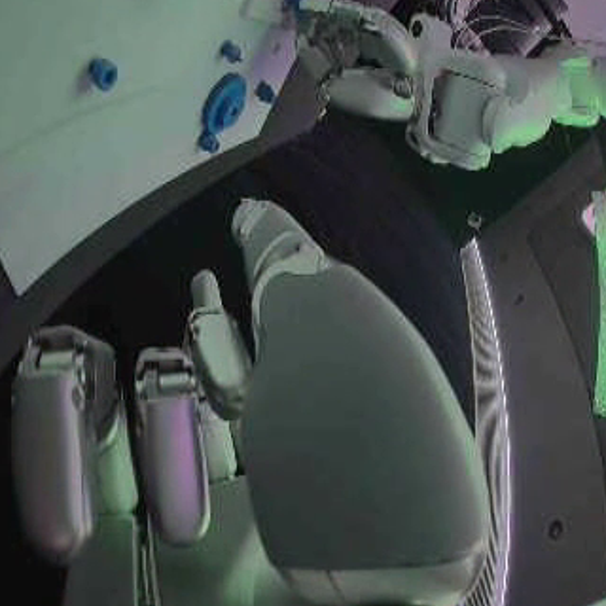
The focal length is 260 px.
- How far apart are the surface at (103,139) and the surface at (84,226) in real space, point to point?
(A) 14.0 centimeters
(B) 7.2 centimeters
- B
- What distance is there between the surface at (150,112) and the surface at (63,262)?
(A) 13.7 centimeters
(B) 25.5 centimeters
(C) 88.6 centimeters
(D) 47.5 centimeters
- A
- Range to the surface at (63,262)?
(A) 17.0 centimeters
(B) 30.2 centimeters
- A
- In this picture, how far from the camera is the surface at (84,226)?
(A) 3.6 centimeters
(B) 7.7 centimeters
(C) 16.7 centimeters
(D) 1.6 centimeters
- C
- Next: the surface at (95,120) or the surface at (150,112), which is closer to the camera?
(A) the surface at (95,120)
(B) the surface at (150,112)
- A
